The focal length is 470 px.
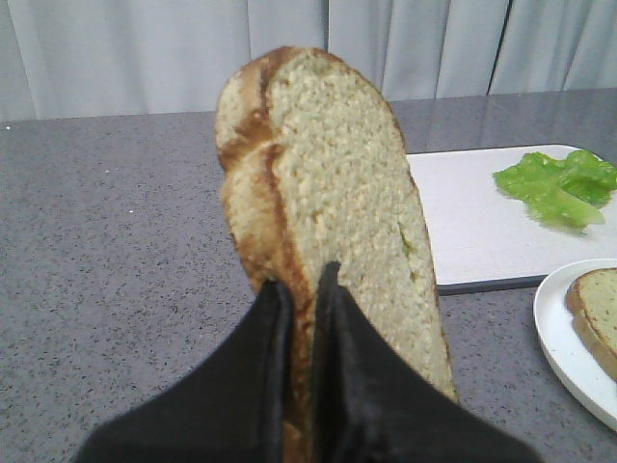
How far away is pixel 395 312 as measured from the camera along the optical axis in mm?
152

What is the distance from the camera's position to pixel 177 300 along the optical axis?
1.249ft

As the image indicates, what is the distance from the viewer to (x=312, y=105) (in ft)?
0.463

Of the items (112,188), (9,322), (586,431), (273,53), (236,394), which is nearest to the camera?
(236,394)

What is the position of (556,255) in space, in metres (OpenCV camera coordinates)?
(0.222, 0.040, 0.428)

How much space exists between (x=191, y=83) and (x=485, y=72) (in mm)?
472

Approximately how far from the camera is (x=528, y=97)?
0.785 m

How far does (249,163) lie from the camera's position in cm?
12.0

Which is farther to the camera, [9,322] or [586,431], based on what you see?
[9,322]

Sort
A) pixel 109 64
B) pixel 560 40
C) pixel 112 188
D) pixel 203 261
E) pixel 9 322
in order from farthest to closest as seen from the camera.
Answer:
pixel 560 40 > pixel 109 64 > pixel 112 188 > pixel 203 261 > pixel 9 322

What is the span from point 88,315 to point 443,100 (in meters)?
0.621

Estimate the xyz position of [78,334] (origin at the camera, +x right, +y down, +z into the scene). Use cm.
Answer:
(-17.0, 9.1, 35.1)

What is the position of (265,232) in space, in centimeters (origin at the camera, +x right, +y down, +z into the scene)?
(-1.1, 0.6, 11.4)

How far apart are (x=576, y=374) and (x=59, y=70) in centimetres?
69.6

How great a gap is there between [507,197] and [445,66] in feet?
1.087

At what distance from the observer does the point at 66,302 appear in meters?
0.378

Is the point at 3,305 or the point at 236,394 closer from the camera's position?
the point at 236,394

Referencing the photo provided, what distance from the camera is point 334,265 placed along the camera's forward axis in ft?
0.407

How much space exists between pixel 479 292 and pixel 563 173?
0.209m

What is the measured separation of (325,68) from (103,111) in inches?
25.17

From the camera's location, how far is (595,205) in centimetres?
49.5

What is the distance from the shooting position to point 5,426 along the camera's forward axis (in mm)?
288
